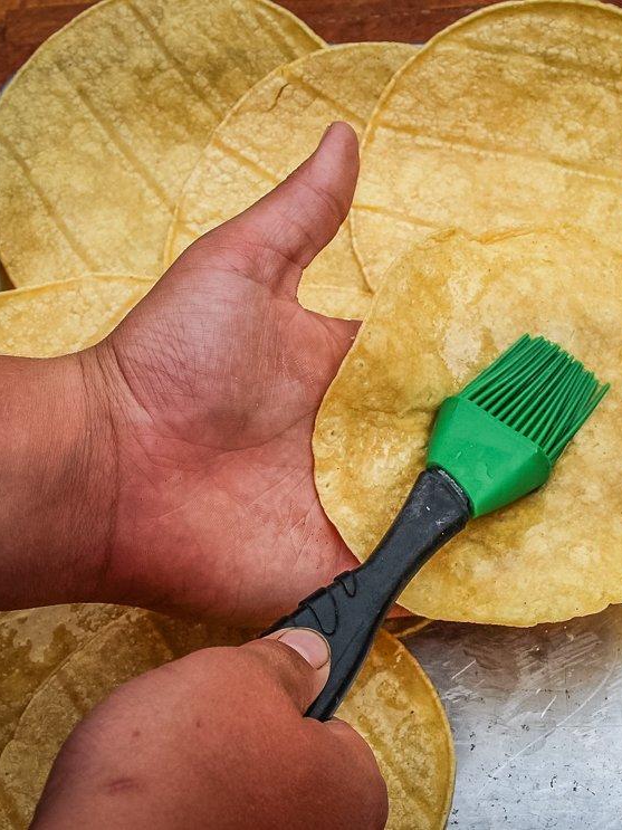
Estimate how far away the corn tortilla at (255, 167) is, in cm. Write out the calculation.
Endpoints: (368, 42), (319, 313)
True size ≈ 10.8 cm
Apparent size = √((368 - 319)² + (313 - 42)²) = 275 px
Focal length ≈ 1790 px
Distance = focal length · true size / apparent size = 1790 · 10.8 / 275 = 70.3 cm
